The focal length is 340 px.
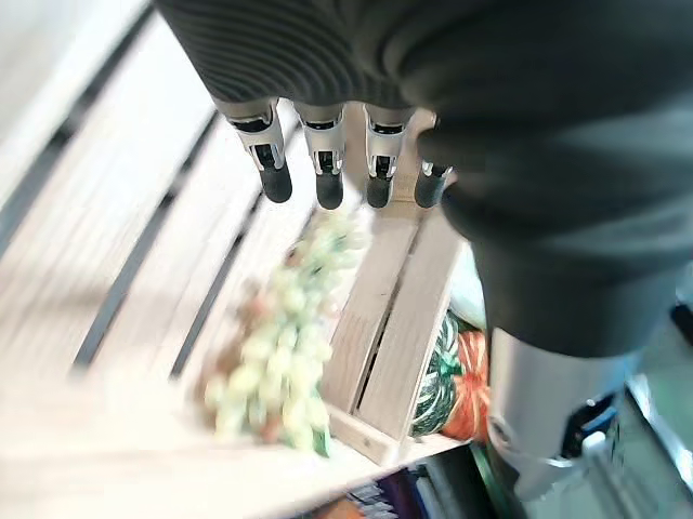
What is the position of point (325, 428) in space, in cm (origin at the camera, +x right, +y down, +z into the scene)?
(-2.7, 14.6, 33.3)

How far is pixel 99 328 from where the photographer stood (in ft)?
0.790

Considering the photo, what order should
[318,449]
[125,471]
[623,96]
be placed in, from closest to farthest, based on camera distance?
1. [623,96]
2. [125,471]
3. [318,449]

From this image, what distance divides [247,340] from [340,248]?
16.4 cm

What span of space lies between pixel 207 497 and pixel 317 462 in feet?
0.402

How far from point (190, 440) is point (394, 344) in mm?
255

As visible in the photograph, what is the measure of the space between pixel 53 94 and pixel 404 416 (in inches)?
16.46

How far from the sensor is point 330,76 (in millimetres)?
61

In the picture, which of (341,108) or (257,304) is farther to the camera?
(257,304)

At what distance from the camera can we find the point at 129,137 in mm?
235

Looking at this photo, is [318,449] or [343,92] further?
[318,449]

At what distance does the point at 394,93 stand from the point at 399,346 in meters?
0.396

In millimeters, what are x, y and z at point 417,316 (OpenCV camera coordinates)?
(82, 47, 437)

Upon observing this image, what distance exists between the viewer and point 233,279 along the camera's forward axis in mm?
321

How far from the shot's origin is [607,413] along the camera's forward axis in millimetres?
72

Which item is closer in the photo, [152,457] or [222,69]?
[222,69]

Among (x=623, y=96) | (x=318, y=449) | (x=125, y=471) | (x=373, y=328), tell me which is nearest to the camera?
(x=623, y=96)

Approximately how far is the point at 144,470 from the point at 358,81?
0.846 ft

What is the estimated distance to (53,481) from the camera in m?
0.178

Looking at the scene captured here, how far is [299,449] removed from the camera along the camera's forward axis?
315 mm

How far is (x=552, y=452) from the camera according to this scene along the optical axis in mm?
81

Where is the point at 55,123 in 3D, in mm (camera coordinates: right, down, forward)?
(-176, -93, 201)

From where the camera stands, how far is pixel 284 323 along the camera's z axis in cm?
33.2
